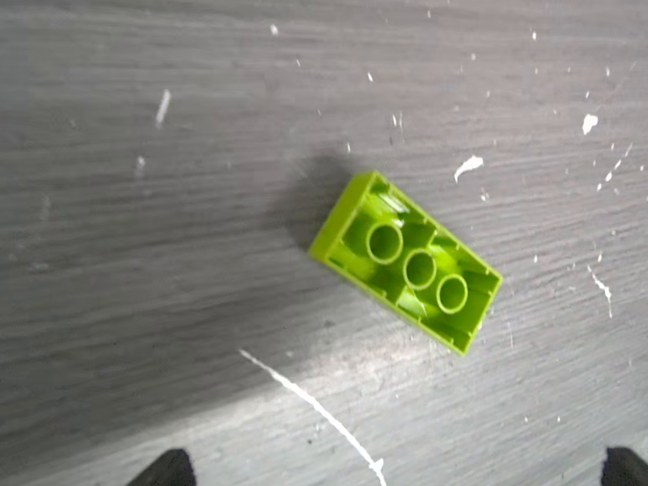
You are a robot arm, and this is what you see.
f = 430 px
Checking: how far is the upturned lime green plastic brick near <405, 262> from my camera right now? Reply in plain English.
The upturned lime green plastic brick near <405, 262> is at a depth of 13.9 centimetres.
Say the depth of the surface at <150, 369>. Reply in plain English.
Looking through the camera, the surface at <150, 369> is about 13.8 centimetres away.
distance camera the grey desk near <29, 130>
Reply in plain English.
The distance from the camera to the grey desk near <29, 130> comes out to 12.6 centimetres.
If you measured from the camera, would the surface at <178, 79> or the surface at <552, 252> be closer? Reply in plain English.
Looking at the surface at <178, 79> and the surface at <552, 252>, the camera sits closer to the surface at <178, 79>.
